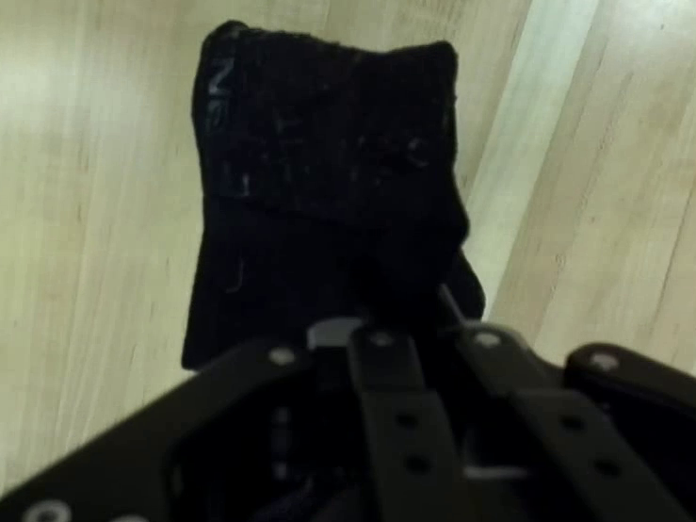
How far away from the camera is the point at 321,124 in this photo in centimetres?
16.3

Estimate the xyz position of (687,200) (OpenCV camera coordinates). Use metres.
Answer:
(0.148, -0.027, 0.322)

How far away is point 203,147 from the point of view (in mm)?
168

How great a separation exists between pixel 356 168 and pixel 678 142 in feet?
0.676

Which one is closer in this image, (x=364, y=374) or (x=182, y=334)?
(x=364, y=374)

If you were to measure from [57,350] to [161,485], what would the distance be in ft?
0.810

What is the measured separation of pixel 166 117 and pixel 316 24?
0.235 feet

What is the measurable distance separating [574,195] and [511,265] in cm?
4.1

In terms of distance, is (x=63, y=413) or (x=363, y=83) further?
(x=63, y=413)

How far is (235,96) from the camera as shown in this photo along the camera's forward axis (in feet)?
0.543

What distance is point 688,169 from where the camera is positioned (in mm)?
317

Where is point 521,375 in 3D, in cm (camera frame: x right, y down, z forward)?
(2.9, 1.9, 12.0)

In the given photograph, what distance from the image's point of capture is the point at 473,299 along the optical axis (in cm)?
17.8

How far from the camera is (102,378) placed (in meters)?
0.316

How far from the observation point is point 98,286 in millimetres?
299

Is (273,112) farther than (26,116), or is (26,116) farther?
(26,116)

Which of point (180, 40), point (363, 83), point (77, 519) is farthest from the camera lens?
point (180, 40)

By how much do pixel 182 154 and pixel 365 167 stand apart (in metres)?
0.145

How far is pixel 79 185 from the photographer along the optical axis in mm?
282

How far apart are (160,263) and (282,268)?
14.5 centimetres

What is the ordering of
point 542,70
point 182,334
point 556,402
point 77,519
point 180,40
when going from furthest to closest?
point 182,334 > point 542,70 > point 180,40 > point 556,402 > point 77,519

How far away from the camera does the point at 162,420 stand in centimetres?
10.0

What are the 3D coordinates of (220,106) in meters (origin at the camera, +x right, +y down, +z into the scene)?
(-0.031, -0.038, 0.166)
